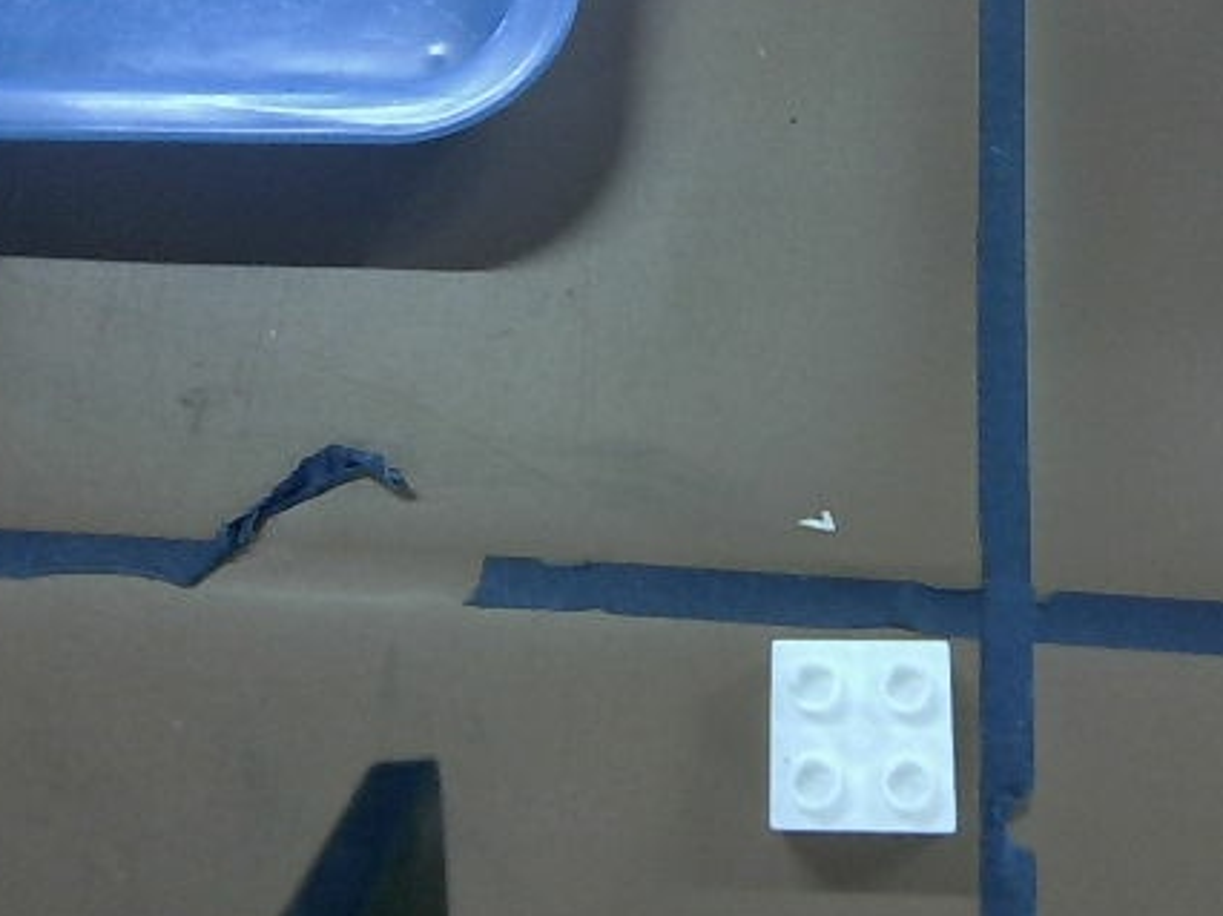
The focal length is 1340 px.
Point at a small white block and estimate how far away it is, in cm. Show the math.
Position in the image: (862, 710)
Edge pixels: (862, 641), (862, 831)
Size in the image = 831 − 641 = 190 px
True size ≈ 3.1 cm
Depth = focal length × true size / size in the image = 1340 × 3.1 / 190 = 21.9 cm
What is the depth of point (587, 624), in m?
0.261
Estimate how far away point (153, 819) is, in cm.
25.4
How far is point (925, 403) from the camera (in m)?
0.271
